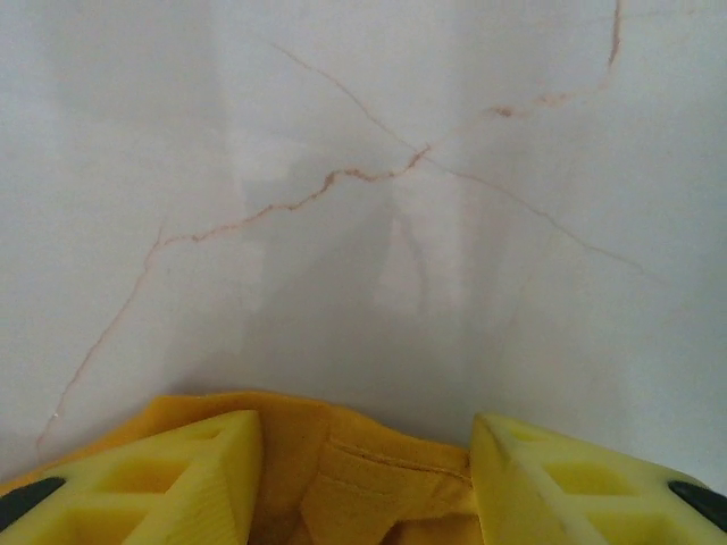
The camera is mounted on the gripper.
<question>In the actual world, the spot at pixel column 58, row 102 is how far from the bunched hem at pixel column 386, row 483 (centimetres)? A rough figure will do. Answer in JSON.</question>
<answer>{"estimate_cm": 10}</answer>
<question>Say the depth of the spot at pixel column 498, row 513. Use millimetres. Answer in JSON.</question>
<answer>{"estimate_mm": 77}</answer>
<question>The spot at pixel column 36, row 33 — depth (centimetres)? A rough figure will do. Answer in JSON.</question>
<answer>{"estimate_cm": 8}</answer>
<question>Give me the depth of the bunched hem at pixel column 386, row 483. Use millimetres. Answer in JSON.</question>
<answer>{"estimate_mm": 94}</answer>
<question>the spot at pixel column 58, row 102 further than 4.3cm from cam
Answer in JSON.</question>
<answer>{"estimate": true}</answer>
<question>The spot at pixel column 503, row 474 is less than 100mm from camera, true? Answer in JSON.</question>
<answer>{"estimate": true}</answer>
